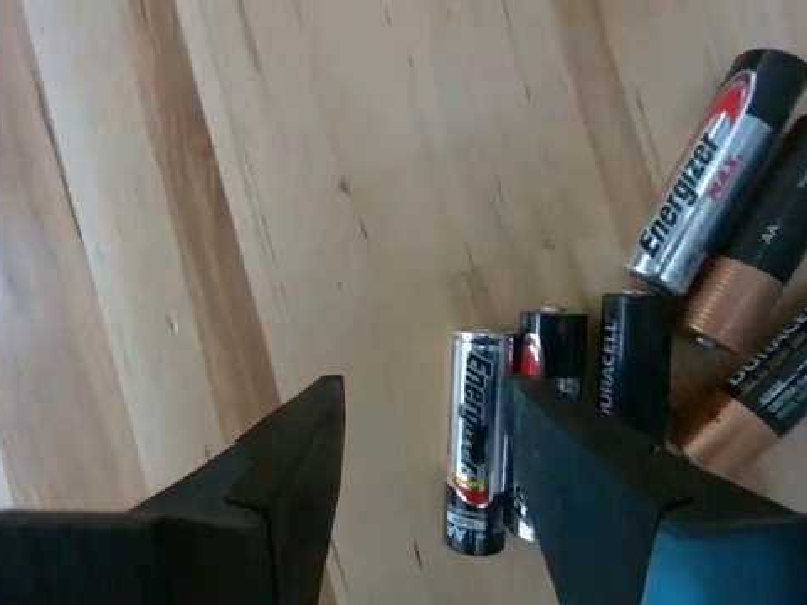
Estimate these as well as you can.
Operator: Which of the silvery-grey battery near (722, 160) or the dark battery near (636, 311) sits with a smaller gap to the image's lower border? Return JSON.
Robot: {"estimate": "the dark battery"}
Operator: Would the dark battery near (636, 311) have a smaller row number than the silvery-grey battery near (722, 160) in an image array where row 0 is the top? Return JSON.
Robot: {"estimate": "no"}
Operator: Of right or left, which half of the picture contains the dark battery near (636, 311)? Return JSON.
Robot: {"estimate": "right"}
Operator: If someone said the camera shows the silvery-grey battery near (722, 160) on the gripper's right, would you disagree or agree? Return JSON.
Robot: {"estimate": "agree"}
